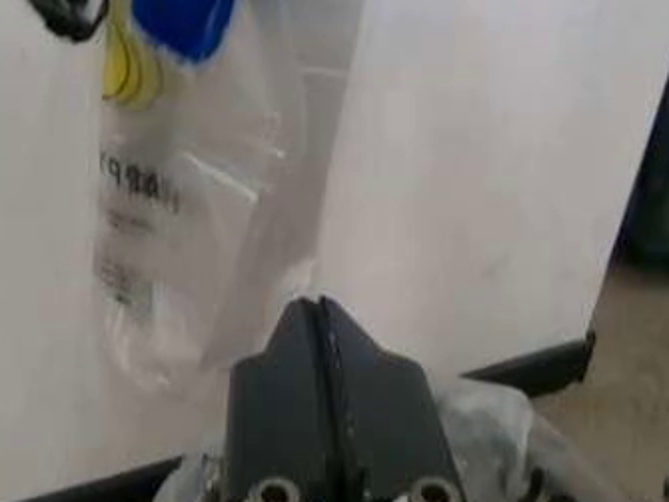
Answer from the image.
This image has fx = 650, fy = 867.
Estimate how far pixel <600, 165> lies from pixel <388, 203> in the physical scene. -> 26.0 cm
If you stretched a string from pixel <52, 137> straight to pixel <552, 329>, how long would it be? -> 60.0 cm
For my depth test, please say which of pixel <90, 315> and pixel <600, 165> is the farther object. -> Pixel <600, 165>
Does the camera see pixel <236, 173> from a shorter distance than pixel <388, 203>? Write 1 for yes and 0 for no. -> 1
